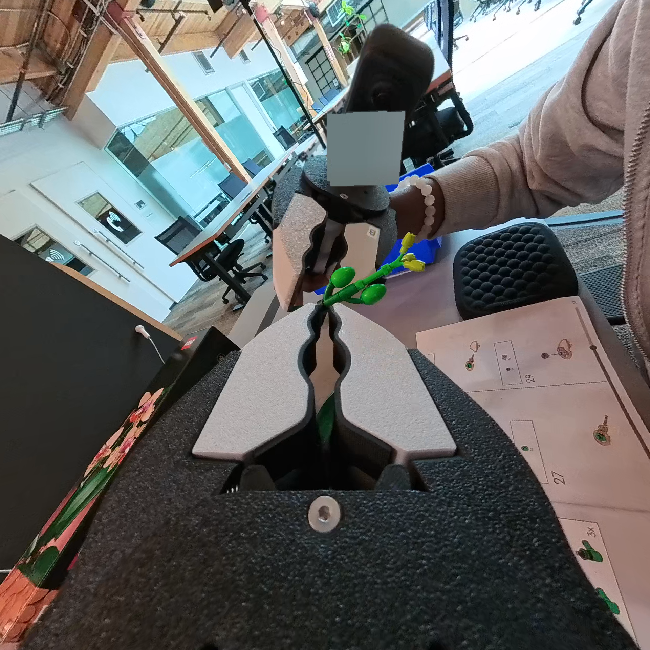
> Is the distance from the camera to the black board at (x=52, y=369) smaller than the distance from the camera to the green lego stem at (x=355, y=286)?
no
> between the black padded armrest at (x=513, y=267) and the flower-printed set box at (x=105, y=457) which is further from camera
the black padded armrest
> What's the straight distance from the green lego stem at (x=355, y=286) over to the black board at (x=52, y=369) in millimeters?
370 mm
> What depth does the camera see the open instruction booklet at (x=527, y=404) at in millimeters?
260 mm
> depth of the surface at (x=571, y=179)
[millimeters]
289 mm
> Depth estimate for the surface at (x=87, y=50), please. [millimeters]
3592 mm
